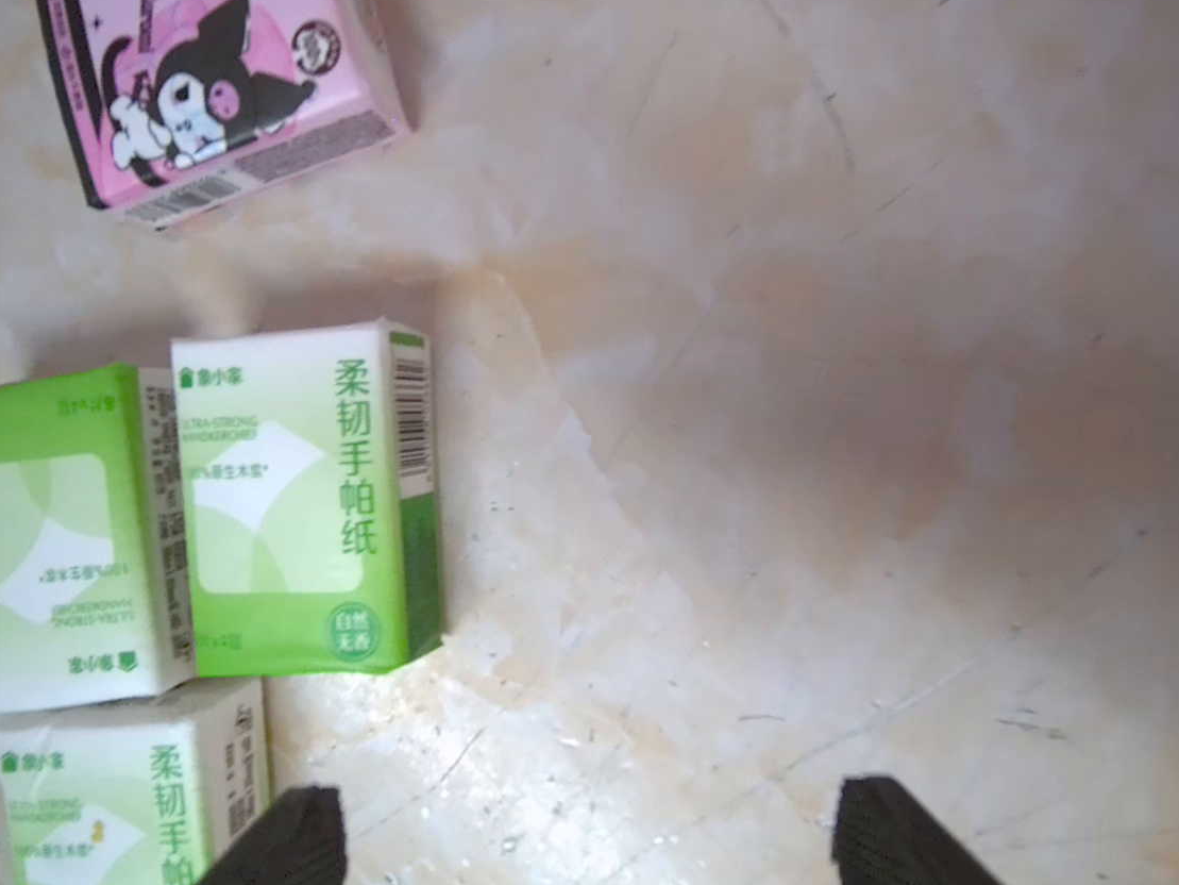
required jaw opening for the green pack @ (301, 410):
5.7 cm
